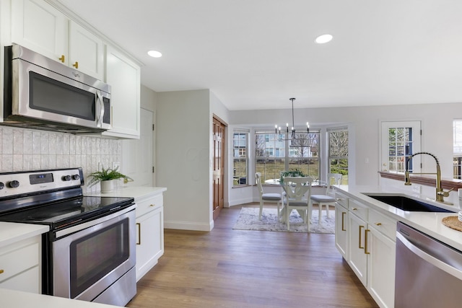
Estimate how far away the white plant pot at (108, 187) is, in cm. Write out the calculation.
Endpoints: (100, 186), (114, 186)
Real size ≈ 14.4 cm
Apparent size = 114 - 100 = 14 px
Focal length ≈ 220 px
Distance from the camera = focal length * real size / apparent size = 220 * 14.4 / 14 = 226.3 cm
